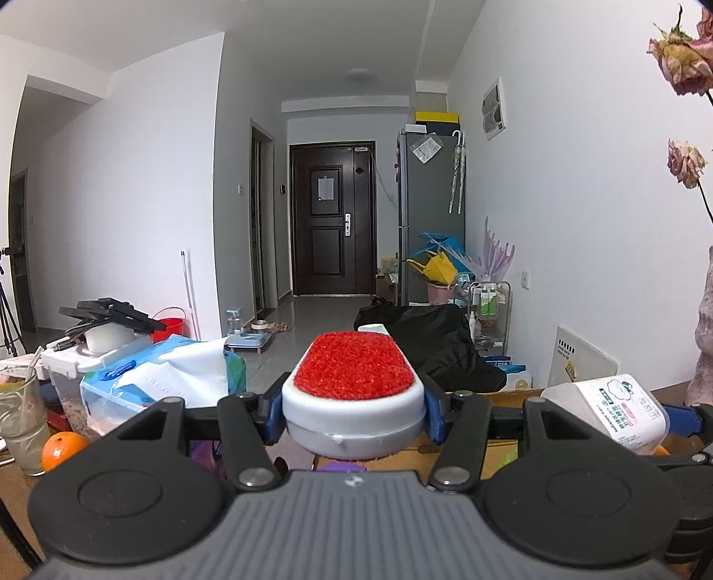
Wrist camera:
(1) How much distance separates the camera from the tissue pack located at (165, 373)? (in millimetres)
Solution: 231
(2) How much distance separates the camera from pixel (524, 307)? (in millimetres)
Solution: 1574
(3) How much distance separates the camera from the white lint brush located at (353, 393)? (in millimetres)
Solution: 103
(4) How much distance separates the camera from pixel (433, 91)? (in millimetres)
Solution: 3056
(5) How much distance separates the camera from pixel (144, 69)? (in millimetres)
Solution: 2082
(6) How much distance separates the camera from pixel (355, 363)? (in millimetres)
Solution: 124
